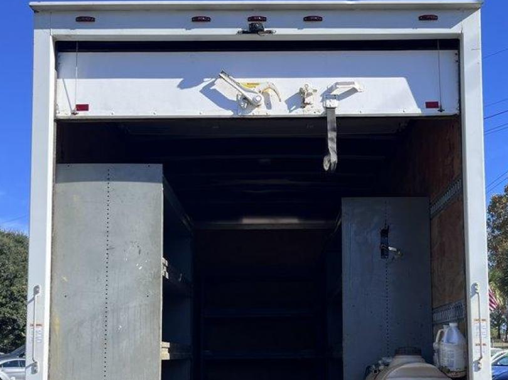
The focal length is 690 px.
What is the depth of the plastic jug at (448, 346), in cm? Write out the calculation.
Edge pixels: (450, 322), (452, 377)
Actual size ≈ 36.4 cm
Size in pixels = √((452 - 450)² + (377 - 322)²) = 55 px
Depth = focal length × actual size / size in pixels = 690 × 36.4 / 55 = 456.7 cm
